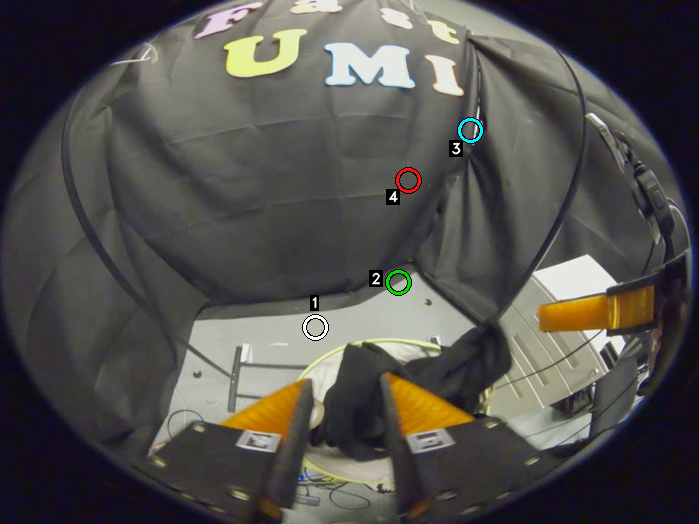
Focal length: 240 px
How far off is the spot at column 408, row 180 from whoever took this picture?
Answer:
The spot at column 408, row 180 sits 83.6 cm from the camera.
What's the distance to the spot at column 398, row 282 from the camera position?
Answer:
The distance from the camera to the spot at column 398, row 282 is 137.1 cm.
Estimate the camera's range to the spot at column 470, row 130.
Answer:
The spot at column 470, row 130 lies at roughly 67.5 cm from the camera.
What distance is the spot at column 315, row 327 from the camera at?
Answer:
The spot at column 315, row 327 lies at roughly 115.2 cm from the camera.
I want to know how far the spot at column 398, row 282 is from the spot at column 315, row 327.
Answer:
The distance of the spot at column 398, row 282 from the spot at column 315, row 327 is about 57.4 cm.
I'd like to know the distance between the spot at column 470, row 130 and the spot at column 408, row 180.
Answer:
Going straight from the spot at column 470, row 130 to the spot at column 408, row 180 covers 36.3 cm.
